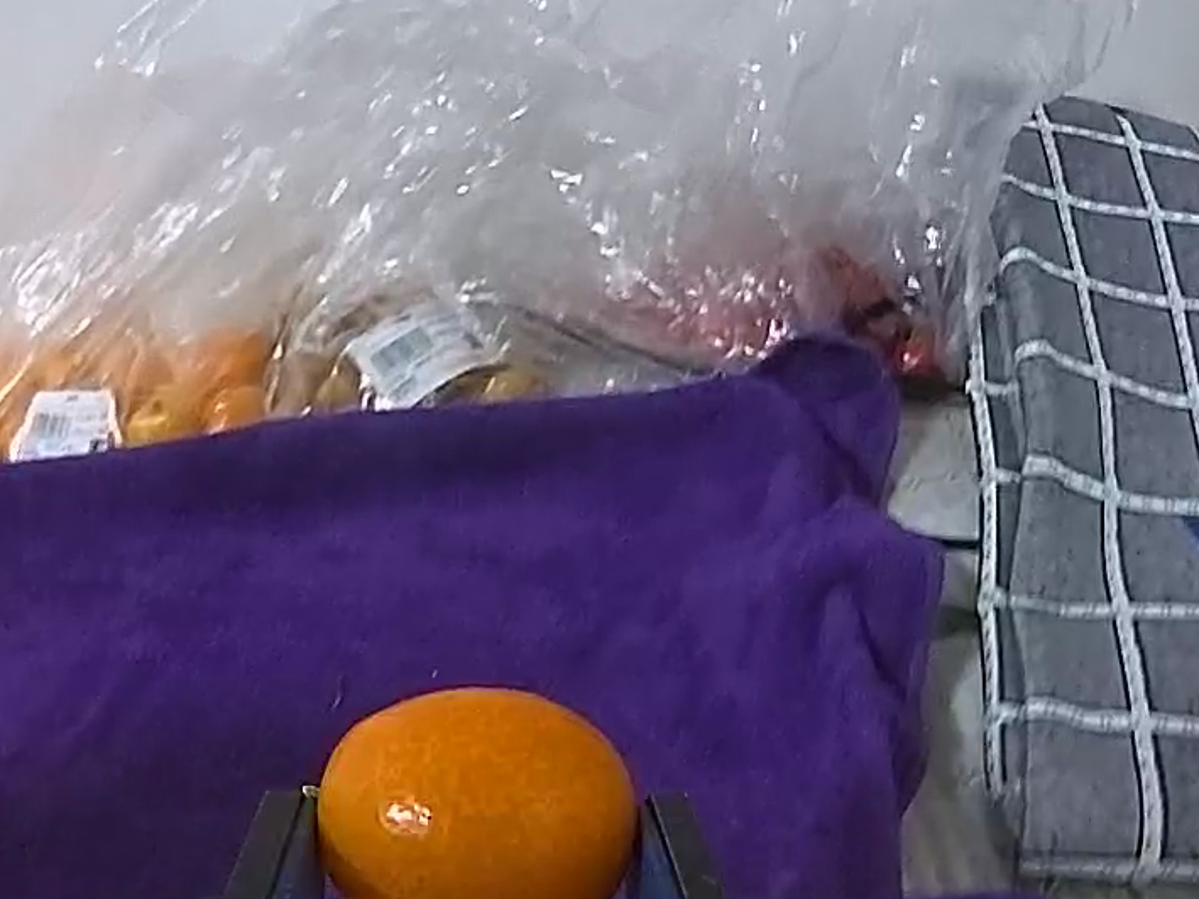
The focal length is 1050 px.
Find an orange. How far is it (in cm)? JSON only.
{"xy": [469, 813], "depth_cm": 10.5}
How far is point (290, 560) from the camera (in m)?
0.36
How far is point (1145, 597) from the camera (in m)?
0.25
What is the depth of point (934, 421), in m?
0.36
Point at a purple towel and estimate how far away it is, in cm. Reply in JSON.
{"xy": [36, 737], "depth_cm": 31.1}
